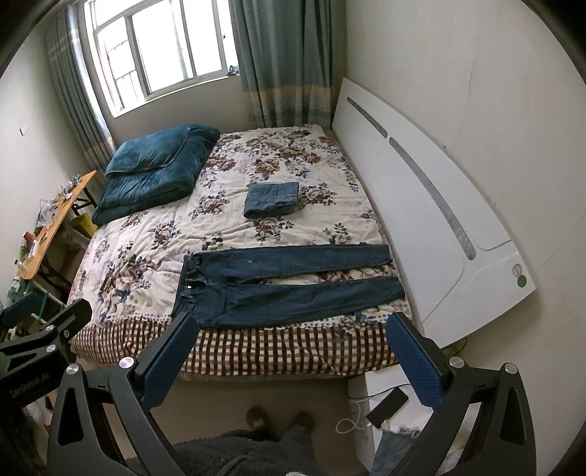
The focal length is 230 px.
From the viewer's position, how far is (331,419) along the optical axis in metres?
0.864

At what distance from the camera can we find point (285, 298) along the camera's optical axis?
2.633ft

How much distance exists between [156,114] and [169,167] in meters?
1.040

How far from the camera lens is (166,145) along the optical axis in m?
1.236

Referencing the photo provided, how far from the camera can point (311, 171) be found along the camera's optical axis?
4.241ft

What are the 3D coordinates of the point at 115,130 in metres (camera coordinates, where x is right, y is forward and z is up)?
(-1.885, 1.588, 1.251)

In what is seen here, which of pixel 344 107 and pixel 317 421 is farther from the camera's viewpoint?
pixel 344 107

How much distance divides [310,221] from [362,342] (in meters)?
0.593

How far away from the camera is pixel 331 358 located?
0.671 meters

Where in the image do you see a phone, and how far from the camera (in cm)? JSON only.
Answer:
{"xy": [387, 402], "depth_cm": 56.6}

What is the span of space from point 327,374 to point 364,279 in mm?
388

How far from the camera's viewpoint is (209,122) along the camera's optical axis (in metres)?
1.799

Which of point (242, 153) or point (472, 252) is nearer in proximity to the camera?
point (472, 252)

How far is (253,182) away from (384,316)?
0.979 m

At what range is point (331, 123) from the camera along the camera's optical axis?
5.799 feet

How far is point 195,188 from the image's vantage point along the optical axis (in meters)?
1.277

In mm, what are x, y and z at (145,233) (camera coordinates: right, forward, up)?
(-821, 1068, 84)

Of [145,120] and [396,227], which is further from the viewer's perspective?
[145,120]
